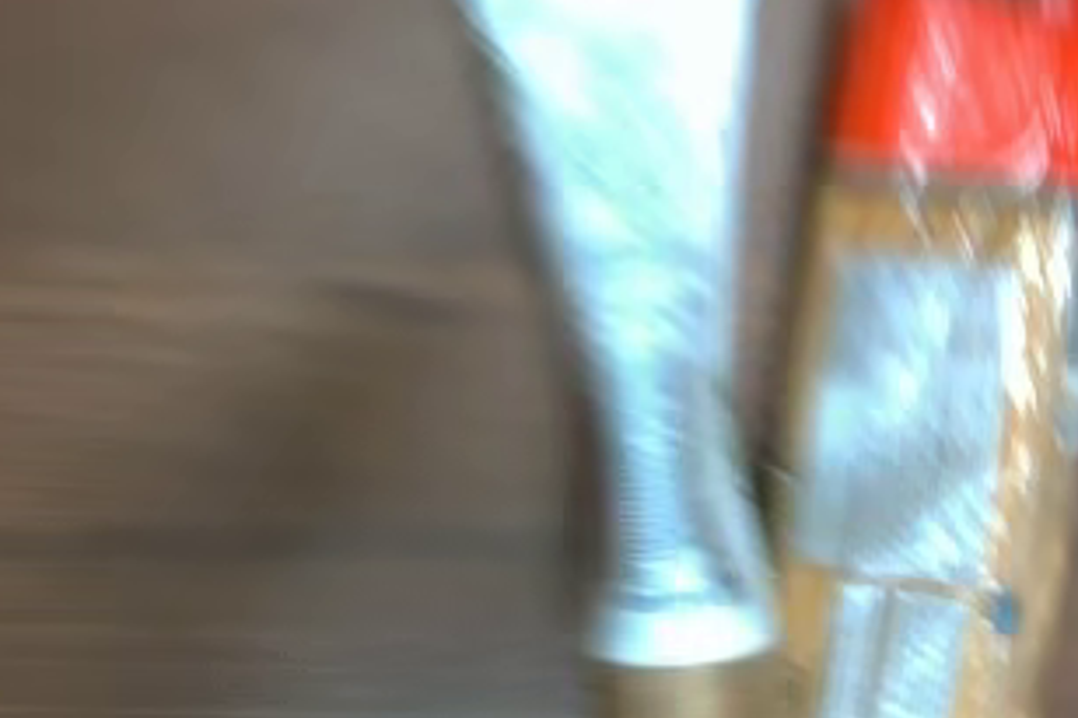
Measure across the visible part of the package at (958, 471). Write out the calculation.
Actual span: about 7.5 cm
Endpoints: (781, 446), (1076, 488)
Apparent span = sqrt((1076 - 781)^2 + (488 - 446)^2) = 298 px
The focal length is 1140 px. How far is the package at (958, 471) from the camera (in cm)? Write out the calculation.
Distance = focal length * actual span / apparent span = 1140 * 7.5 / 298 = 28.7 cm
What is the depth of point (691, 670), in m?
0.27
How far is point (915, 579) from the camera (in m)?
0.28
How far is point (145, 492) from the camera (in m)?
0.31
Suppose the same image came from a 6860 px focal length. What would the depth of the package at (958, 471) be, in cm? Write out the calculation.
Distance = focal length * actual span / apparent span = 6860 * 7.5 / 298 = 172.7 cm
